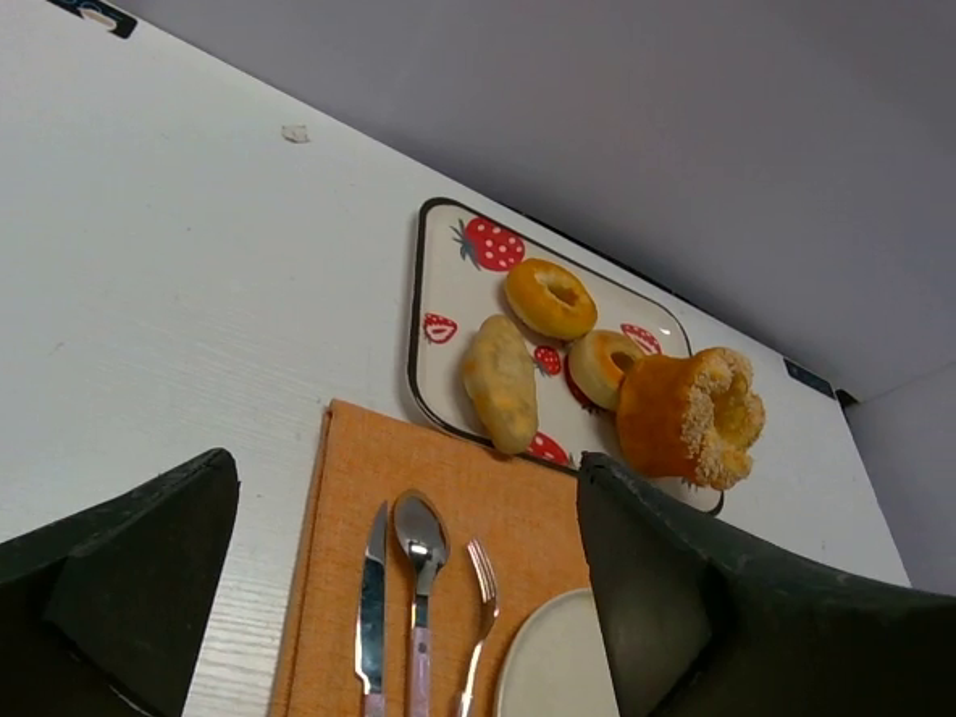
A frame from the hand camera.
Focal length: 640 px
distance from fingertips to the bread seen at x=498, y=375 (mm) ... 352
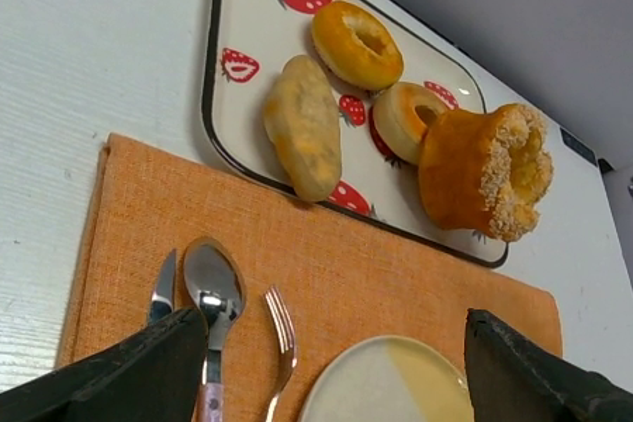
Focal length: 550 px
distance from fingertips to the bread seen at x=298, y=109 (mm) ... 288
